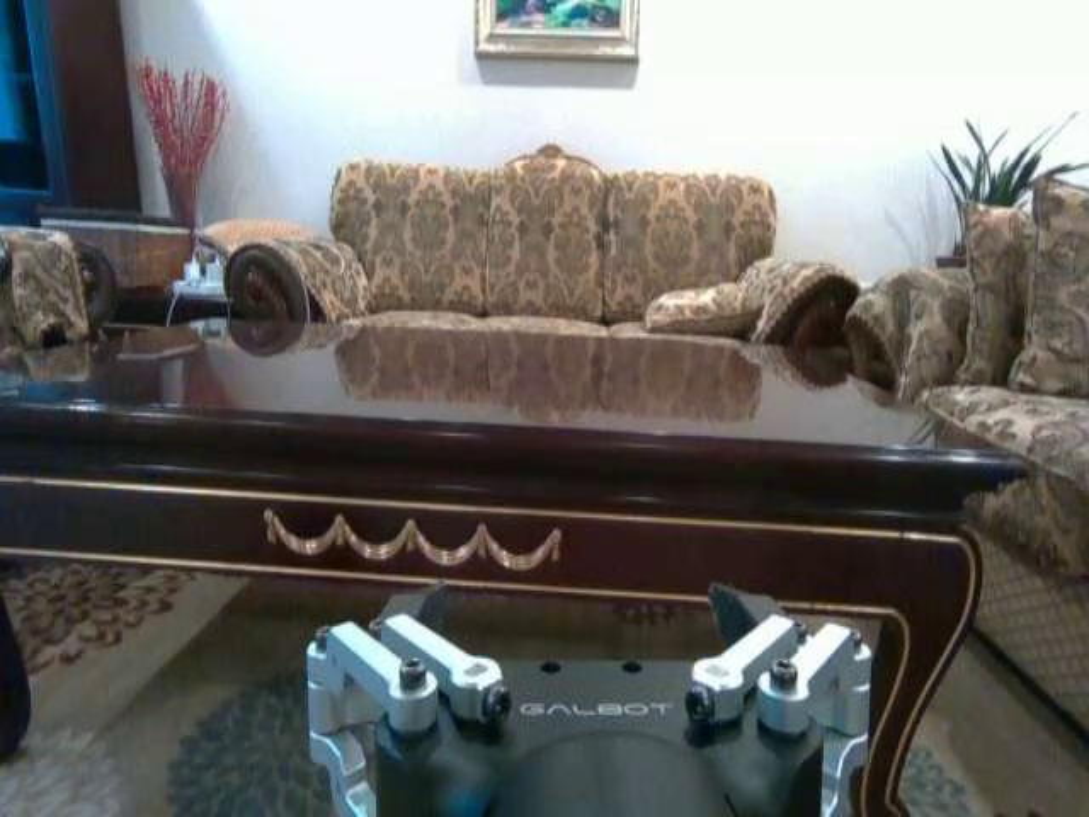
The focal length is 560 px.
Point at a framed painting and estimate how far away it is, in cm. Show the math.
Position in the image: (513, 34)
Edges: (477, 30), (637, 30)
Size in pixels = 637 − 477 = 160 px
Actual size ≈ 75.6 cm
Distance from the camera = focal length × actual size / size in pixels = 560 × 75.6 / 160 = 264.6 cm
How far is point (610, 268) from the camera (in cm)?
245.5
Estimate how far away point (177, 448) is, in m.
0.862
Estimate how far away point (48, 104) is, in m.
2.427
